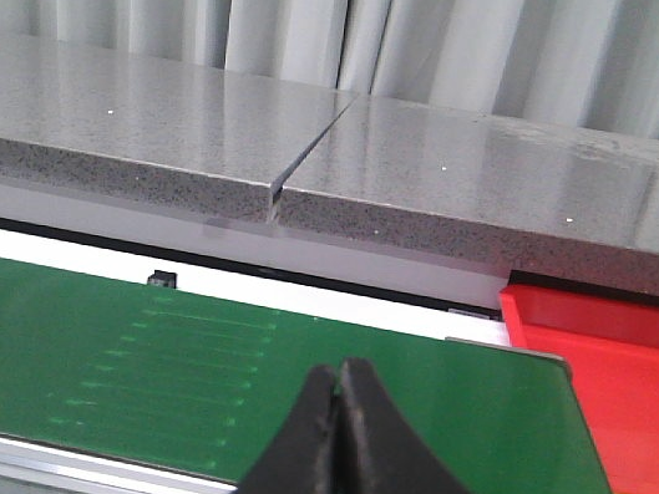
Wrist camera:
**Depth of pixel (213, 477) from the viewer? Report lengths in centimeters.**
26.0 centimeters

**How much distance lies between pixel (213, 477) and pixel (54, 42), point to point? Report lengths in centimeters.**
107.5 centimeters

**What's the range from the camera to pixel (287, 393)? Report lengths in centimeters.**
31.6 centimeters

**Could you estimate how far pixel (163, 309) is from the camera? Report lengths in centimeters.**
37.4 centimeters

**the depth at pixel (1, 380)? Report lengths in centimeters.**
29.7 centimeters

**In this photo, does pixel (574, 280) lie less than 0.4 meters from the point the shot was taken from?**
no

